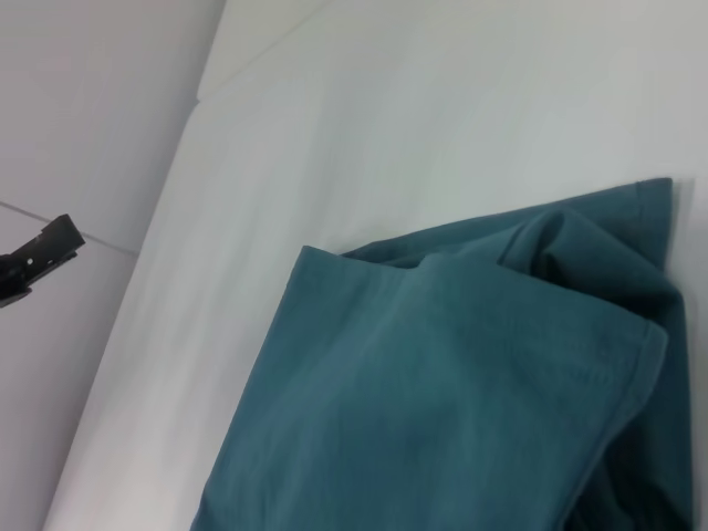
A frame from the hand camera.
Need depth of the spot at [199, 47] from the camera.
A. 94.5 cm B. 22.8 cm C. 11.2 cm D. 46.4 cm
A
Which one is more in the foreground, the spot at [9, 25] or the spot at [561, 237]?
A. the spot at [9, 25] B. the spot at [561, 237]
B
What distance is there between the spot at [561, 237] and the spot at [53, 294]?
A. 77.3 cm B. 169.4 cm C. 371.4 cm D. 814.3 cm
A
i need the depth for the spot at [53, 294]
A. 85.8 cm B. 59.6 cm
A
